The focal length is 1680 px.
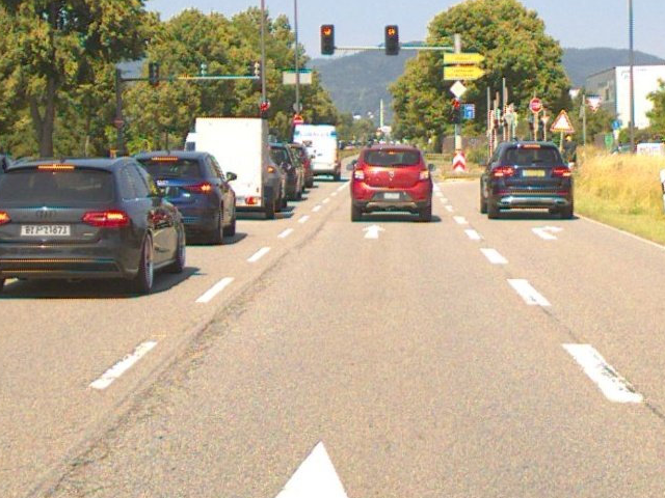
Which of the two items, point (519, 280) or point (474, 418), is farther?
point (519, 280)

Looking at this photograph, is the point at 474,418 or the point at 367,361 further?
the point at 367,361

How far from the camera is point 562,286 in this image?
1882 centimetres

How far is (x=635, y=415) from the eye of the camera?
9747 mm

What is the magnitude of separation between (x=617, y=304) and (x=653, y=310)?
2.11 feet

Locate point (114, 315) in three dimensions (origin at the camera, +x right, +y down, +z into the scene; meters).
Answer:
(-2.01, 0.59, 15.72)

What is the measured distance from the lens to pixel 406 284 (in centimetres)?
1909

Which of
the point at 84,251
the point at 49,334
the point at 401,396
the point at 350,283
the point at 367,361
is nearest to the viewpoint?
the point at 401,396

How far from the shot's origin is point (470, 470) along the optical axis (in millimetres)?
8211

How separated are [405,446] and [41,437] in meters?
1.96

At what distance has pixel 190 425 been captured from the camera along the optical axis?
9598mm

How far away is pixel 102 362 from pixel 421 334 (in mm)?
2916

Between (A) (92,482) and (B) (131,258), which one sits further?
(B) (131,258)

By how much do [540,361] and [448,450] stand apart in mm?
3784

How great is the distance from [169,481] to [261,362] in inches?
170

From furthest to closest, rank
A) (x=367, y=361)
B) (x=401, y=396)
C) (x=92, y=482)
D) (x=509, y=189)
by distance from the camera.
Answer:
(x=509, y=189) → (x=367, y=361) → (x=401, y=396) → (x=92, y=482)

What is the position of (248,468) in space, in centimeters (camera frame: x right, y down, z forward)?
(-40, 102, 824)

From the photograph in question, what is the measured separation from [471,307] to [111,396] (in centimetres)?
644

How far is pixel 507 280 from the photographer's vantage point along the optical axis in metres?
19.4

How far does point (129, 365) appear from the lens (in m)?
12.2

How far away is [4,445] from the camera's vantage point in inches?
356

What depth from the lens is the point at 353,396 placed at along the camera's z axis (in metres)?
10.5

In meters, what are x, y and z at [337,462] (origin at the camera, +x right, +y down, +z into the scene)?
(0.03, 1.00, 8.37)
